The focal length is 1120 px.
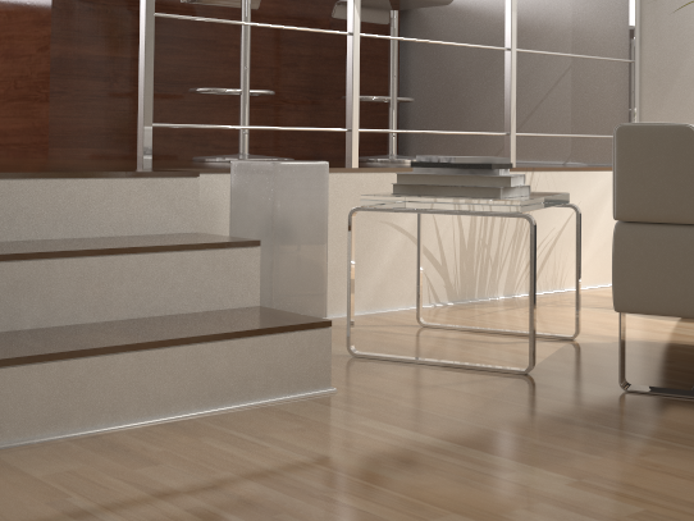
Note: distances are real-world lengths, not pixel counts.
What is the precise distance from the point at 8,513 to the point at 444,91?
391cm

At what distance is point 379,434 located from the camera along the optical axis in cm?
210

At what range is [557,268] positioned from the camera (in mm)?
4165

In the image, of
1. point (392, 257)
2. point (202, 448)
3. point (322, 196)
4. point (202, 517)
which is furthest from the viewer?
point (392, 257)

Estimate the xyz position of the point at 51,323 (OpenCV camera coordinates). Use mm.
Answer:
(-592, 125, 2254)

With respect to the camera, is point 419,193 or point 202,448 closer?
point 202,448

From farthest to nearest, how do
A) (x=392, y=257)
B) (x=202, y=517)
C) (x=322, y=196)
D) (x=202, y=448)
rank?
(x=392, y=257) → (x=322, y=196) → (x=202, y=448) → (x=202, y=517)

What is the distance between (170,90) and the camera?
4.47m

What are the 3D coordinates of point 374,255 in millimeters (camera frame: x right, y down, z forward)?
(84, -20, 3540)

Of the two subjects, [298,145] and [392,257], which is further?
[298,145]

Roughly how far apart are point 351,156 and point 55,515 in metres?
2.01

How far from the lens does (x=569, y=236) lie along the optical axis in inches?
165

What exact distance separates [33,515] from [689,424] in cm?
127

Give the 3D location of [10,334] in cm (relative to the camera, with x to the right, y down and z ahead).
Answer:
(-64, 14, 216)

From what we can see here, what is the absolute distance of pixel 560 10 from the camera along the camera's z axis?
4.71m

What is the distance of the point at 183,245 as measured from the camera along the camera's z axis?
2.45m

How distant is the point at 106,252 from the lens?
2.32m

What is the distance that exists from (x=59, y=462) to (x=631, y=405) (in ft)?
3.86

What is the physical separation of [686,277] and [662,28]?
91.6 inches

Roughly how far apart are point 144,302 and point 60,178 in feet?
1.20

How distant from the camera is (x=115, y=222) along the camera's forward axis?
2.61 m

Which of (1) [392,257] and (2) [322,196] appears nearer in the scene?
(2) [322,196]

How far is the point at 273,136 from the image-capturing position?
485cm
